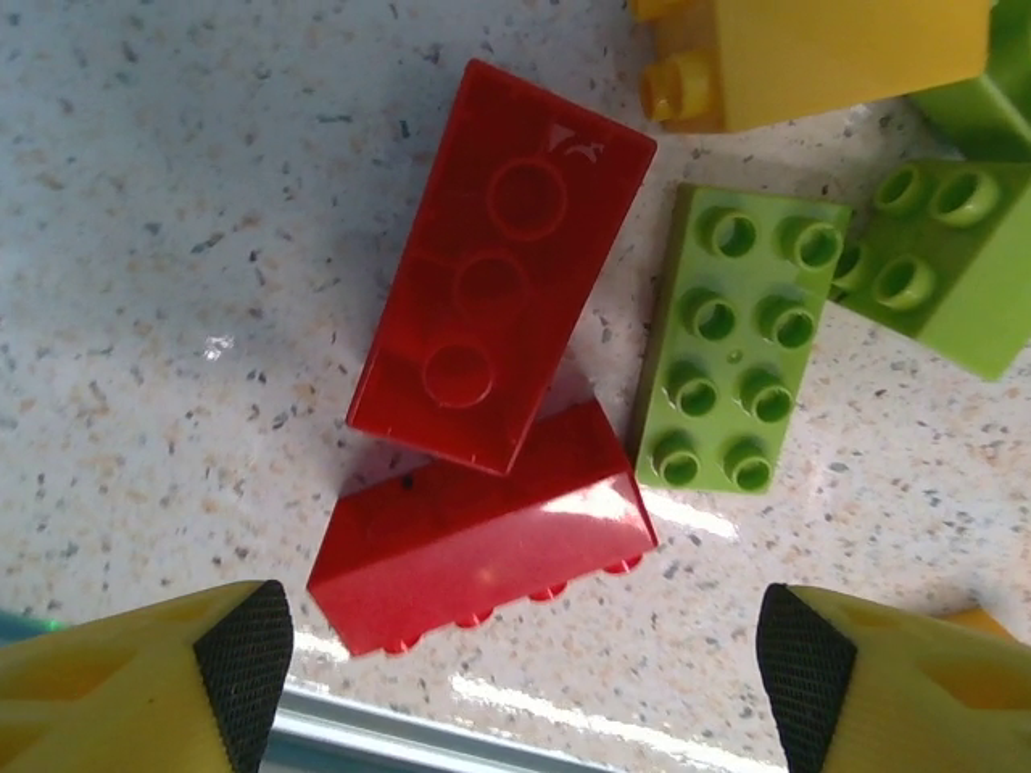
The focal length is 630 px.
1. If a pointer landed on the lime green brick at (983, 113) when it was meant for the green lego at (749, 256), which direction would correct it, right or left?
Left.
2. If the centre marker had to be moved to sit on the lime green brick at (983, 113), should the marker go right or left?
Right.
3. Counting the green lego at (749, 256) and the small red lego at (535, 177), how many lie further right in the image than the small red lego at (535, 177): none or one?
One.
